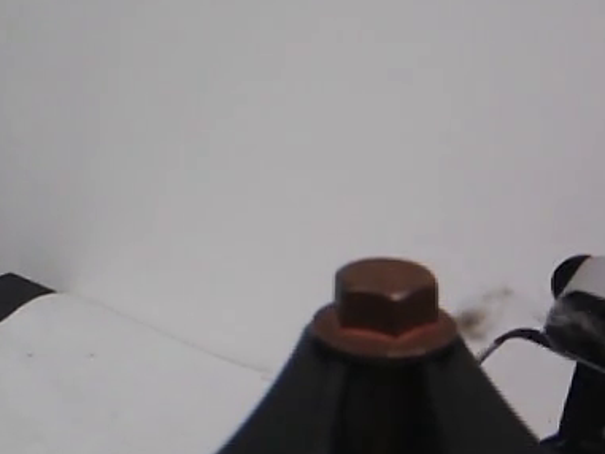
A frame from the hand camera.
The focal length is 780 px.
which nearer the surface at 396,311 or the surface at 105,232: surface at 396,311
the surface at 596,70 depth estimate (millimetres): 514
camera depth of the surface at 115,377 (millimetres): 716
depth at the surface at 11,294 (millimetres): 805
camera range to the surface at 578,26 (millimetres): 508
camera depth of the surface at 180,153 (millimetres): 679
